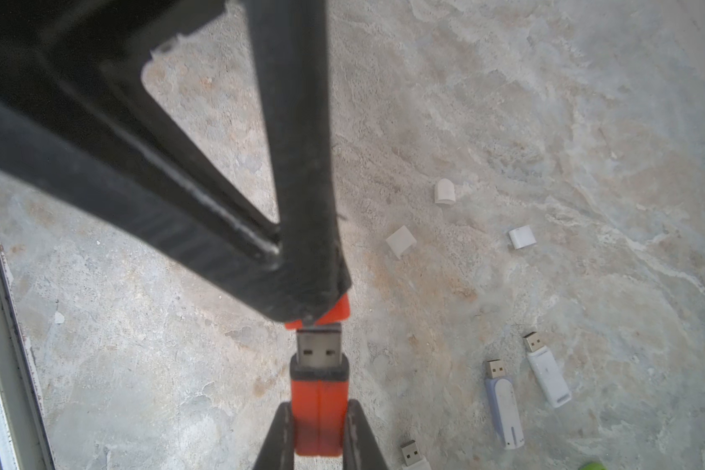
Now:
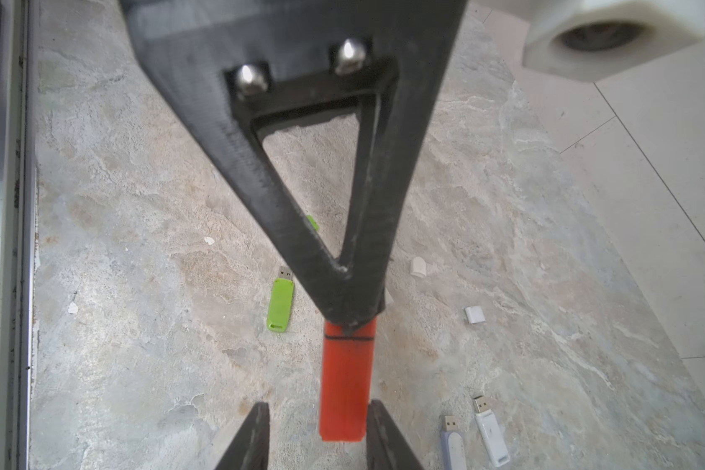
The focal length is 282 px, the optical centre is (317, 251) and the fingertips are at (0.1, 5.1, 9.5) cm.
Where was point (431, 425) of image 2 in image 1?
[474, 373]
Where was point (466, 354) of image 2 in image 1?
[513, 286]
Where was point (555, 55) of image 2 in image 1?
out of view
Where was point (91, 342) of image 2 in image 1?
[86, 349]
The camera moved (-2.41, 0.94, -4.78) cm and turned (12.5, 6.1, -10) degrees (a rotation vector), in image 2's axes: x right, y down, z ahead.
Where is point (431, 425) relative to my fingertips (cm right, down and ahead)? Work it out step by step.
Match in image 1: (474, 373)
Lens distortion: small, but non-square pixels can throw off triangulation
Estimated depth ≈ 25.9 cm
Right of the camera ≈ 10.6 cm
Down from the camera ≈ 14.9 cm
From the fingertips = (right, down, depth) - fingertips = (10.6, 14.9, 25.9) - (0.1, 5.1, 9.5) = (10.5, 9.8, 16.4) cm
Between the fingers? no
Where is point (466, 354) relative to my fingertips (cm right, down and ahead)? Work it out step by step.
Match in image 1: (513, 286)
Lens distortion: small, but non-square pixels can throw off triangulation
Estimated depth ≈ 29.5 cm
Right of the camera ≈ 15.7 cm
Down from the camera ≈ 10.0 cm
From the fingertips = (right, down, depth) - fingertips = (15.7, 10.0, 29.5) - (0.1, 5.1, 9.5) = (15.6, 4.9, 20.0) cm
Between the fingers? no
